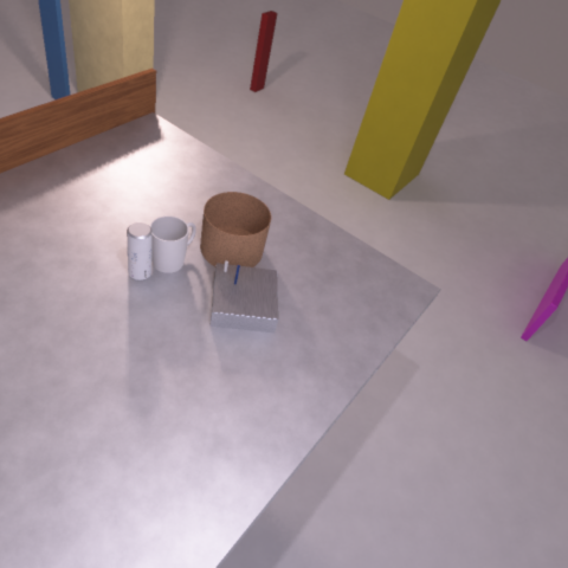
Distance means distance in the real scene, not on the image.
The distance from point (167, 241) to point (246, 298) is 8.4 inches.
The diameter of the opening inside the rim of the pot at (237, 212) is 6.2 inches.
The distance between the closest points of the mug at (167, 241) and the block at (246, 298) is 3.0 inches.
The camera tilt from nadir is 45 degrees.
